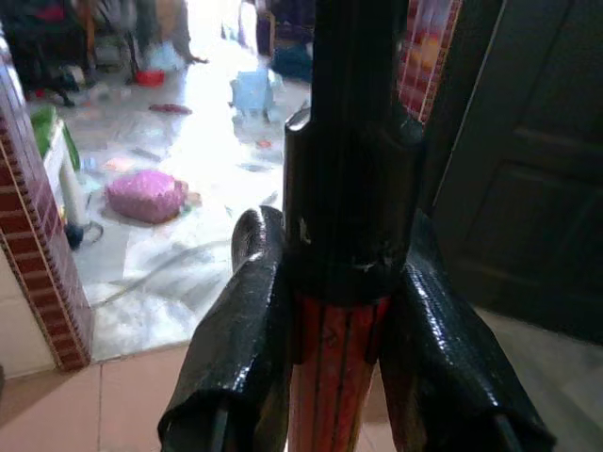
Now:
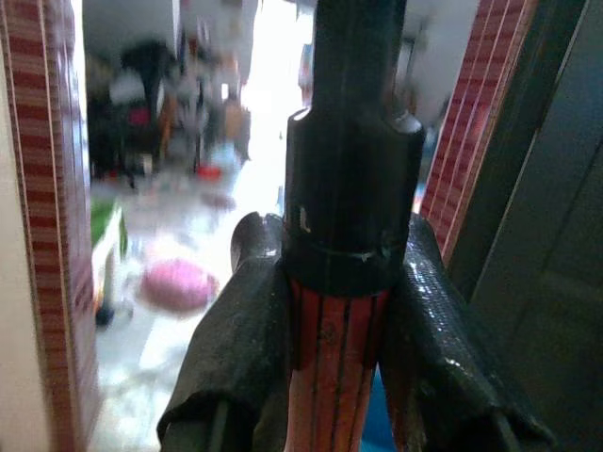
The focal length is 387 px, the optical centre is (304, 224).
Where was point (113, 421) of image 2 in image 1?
[110, 329]
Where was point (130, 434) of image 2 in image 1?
[130, 339]
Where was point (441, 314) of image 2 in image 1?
on the gripper
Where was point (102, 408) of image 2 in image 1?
[95, 318]
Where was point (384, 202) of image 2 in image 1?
on the gripper
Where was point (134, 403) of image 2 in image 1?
[126, 311]
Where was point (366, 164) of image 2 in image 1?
on the gripper
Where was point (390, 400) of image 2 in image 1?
on the gripper
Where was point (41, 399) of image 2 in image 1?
[31, 316]
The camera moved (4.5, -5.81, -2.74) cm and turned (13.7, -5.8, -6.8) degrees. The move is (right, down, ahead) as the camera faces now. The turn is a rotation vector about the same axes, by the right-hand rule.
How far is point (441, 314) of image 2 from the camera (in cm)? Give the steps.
Match in image 1: it moves with the camera, so can't triangulate
Estimated depth ≈ 6.2 cm
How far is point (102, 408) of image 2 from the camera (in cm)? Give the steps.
Match in image 1: (95, 318)
Lens distortion: small
With the camera's turn undone = (95, 318) rotated by (-13.7, 5.8, 6.8) degrees = (113, 391)
Shift in y = 391 - 408 = -17 px
Pixels from centre = 391 - 224 = 167 px
Depth = (focal length × move down - pixels from centre × move ahead) / shift = (387 × (-5.81) - 167 × (-2.74)) / (-17) = (-2248.47 - (-457.58)) / (-17) = -1790.89 / (-17) = 105.3 cm
